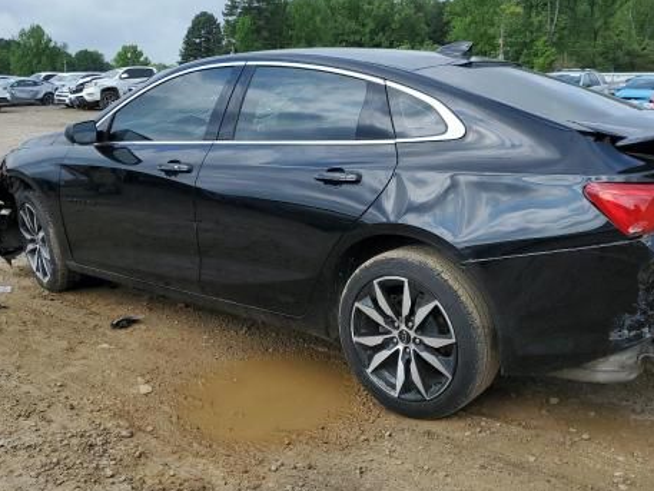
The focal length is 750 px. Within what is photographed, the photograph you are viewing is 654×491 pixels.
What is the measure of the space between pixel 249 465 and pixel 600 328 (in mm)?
1505

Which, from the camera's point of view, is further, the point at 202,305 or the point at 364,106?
the point at 202,305

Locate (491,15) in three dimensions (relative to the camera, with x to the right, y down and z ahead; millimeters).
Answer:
(16378, -22938, 73478)

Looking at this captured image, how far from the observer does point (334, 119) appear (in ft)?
11.8

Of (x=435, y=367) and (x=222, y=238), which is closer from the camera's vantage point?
(x=435, y=367)

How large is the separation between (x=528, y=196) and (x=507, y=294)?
1.31ft

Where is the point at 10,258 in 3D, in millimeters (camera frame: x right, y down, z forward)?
(-2418, 96, 5879)

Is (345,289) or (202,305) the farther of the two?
(202,305)

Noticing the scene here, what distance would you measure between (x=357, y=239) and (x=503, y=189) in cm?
72

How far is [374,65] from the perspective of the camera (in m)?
3.58

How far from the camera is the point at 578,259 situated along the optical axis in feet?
9.31

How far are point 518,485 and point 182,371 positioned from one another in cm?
190

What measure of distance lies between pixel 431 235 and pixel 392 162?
1.29 feet

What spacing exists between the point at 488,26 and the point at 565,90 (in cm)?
7453

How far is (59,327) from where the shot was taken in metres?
4.72

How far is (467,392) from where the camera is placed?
3.19m

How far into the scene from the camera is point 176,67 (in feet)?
14.3

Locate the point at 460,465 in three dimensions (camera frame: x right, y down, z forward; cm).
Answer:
(54, 89, 303)

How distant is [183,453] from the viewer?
3.20m

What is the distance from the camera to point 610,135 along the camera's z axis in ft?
9.60

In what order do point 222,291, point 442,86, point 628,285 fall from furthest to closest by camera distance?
1. point 222,291
2. point 442,86
3. point 628,285

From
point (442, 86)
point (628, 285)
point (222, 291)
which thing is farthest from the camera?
point (222, 291)

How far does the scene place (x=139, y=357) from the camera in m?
4.23
